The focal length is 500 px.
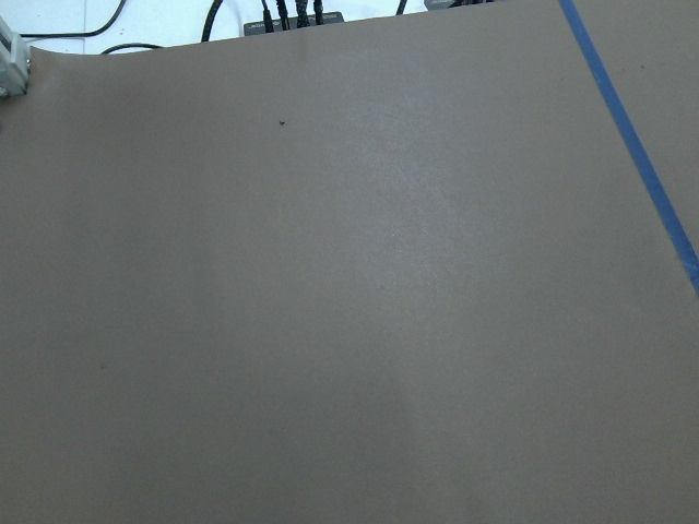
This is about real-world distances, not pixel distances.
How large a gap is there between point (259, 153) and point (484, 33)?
184 millimetres

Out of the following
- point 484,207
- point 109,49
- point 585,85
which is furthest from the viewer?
point 109,49

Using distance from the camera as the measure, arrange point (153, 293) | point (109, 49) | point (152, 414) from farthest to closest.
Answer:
point (109, 49)
point (153, 293)
point (152, 414)

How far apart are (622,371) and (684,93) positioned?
0.20 metres

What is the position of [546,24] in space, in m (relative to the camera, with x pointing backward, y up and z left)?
(-0.362, 0.169, -0.140)

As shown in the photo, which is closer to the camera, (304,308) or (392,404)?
(392,404)

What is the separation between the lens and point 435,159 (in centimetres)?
31.5

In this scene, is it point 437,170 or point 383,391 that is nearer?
point 383,391

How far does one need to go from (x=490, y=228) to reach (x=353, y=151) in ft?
0.32

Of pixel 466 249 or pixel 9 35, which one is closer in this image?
pixel 466 249

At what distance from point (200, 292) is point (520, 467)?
0.614 ft

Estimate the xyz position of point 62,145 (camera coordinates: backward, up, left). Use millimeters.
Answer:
(-316, 72, 181)

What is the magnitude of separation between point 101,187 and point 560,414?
288 millimetres

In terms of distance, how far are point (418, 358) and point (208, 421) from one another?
0.11m

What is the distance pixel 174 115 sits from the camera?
327mm

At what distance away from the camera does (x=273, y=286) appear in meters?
0.28

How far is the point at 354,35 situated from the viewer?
356 millimetres

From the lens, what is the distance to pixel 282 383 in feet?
0.85

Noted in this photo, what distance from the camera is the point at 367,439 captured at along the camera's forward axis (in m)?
0.25

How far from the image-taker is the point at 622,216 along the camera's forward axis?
0.30 metres

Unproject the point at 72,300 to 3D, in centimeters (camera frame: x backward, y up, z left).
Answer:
(-27.5, -2.2, 15.2)

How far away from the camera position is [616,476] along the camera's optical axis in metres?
0.24

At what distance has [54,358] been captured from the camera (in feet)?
0.86
